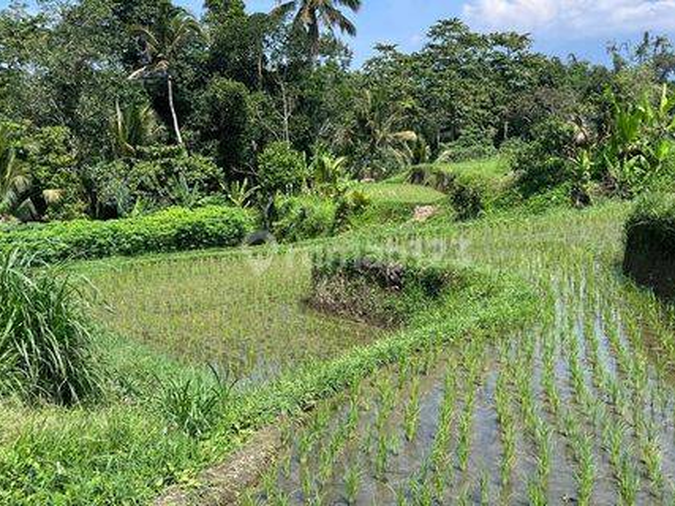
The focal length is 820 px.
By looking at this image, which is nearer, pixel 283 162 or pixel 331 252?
pixel 331 252

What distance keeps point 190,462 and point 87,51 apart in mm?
18331

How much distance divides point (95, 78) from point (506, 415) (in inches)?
725

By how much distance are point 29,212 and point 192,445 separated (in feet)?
54.0

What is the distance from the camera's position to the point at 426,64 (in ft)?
123

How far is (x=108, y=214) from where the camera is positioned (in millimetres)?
22048

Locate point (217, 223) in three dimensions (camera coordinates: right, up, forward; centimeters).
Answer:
(-257, 63, 1764)

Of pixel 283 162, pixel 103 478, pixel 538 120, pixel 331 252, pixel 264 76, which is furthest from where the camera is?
pixel 538 120

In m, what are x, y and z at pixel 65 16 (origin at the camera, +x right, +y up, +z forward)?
(-7.17, 6.24, 21.85)

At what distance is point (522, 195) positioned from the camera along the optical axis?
21988mm

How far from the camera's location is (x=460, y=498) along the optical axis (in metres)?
4.29

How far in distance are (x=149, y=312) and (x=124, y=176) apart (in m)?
11.3

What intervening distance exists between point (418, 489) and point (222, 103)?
20294 mm

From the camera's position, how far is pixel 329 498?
454cm

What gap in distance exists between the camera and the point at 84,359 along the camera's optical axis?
6027 millimetres

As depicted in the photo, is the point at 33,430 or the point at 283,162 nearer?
the point at 33,430

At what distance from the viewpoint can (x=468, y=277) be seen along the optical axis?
32.0ft

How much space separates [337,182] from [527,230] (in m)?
7.69

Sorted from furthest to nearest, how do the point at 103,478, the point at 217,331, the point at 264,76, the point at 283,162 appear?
the point at 264,76 > the point at 283,162 > the point at 217,331 > the point at 103,478

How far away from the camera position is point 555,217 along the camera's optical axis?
1648 centimetres

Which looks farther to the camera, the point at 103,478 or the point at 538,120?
the point at 538,120

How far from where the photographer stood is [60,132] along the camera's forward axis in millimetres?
20281

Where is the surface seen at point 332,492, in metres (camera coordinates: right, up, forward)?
(-0.03, -1.34, 4.62)
